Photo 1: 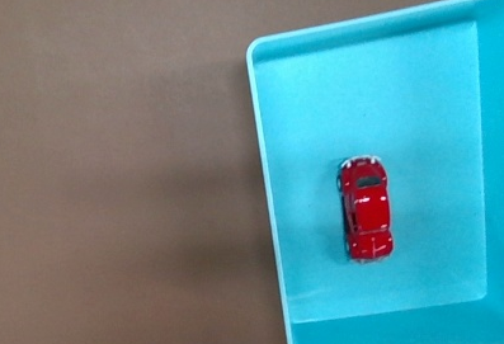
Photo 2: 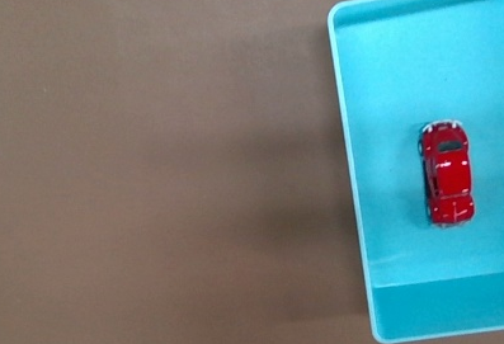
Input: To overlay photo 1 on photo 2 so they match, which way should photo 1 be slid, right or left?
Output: right
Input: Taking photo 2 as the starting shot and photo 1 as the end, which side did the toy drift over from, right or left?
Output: right
